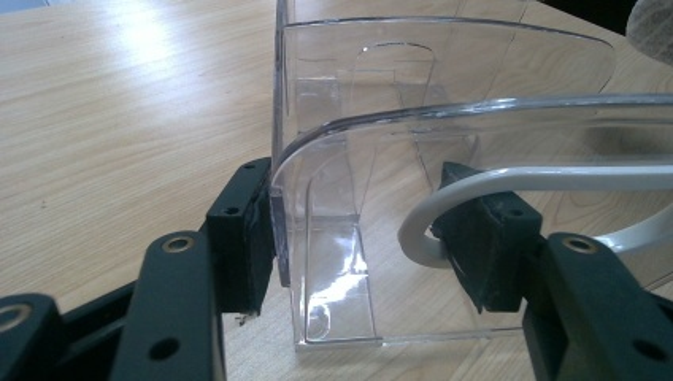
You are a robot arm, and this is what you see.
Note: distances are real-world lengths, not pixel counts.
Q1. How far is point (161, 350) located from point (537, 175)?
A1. 0.085 meters

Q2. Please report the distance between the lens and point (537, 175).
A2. 0.082 meters

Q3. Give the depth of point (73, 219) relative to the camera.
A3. 0.207 meters

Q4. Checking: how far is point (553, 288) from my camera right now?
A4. 0.067 meters

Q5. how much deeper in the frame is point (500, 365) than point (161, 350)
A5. 0.121 meters

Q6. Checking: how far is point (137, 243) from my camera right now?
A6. 0.200 meters

